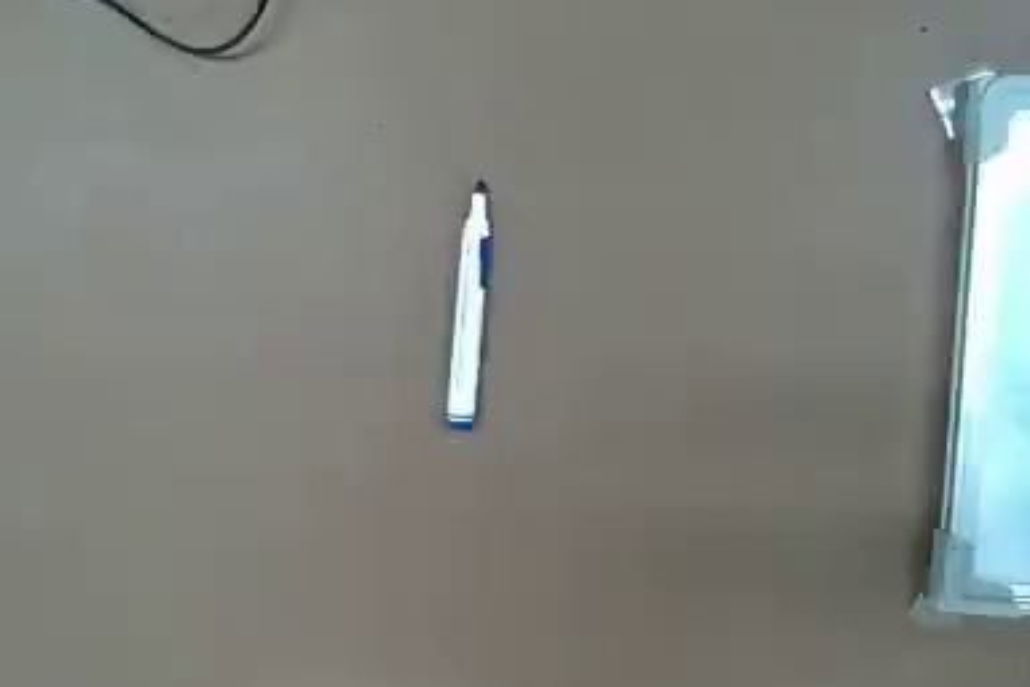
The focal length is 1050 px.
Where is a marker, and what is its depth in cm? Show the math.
Location: (468, 309)
Edges: (461, 428), (480, 179)
Apparent size = √((480 - 461)² + (428 - 179)²) = 250 px
Actual size ≈ 13.9 cm
Depth = focal length · actual size / apparent size = 1050 · 13.9 / 250 = 58.4 cm
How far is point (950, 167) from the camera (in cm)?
56.8
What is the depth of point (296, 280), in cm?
58.7
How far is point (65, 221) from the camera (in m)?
0.588
